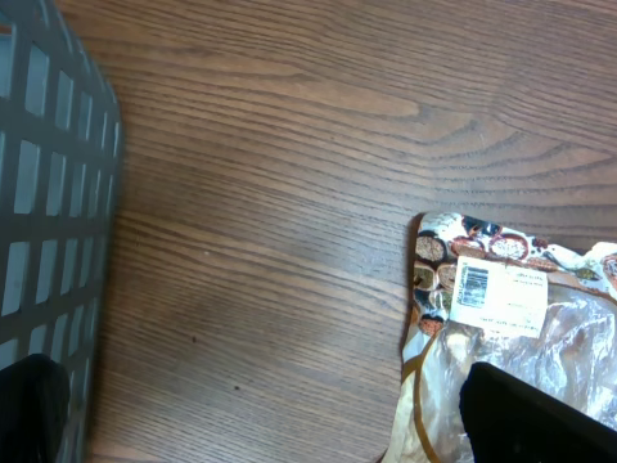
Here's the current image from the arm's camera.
Operator: Tell me the distance from the viewpoint to the grey basket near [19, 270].
Robot: 6.4 inches.
Operator: What left-right shift would put the TCP in line with the snack bag near [545, 310]?
Robot: Right: 6.6 inches.
Operator: lateral delta fingertips to the grey basket
Robot: Left: 3.7 inches.
Operator: What's the z-distance of the snack bag near [545, 310] from the camera?
Robot: 9.5 inches.
